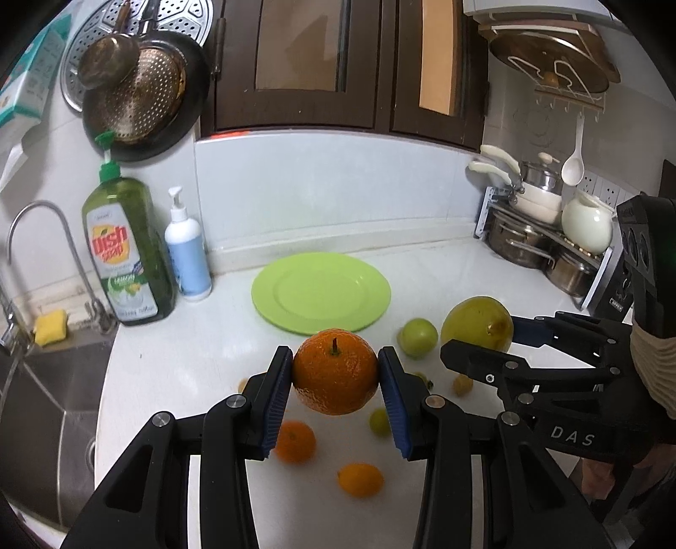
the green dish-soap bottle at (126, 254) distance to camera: 0.263 meters
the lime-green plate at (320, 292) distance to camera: 0.424 meters
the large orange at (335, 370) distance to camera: 0.100 meters
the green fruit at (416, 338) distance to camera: 0.298 meters
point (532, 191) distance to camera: 0.494 meters
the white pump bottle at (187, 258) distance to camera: 0.341 meters
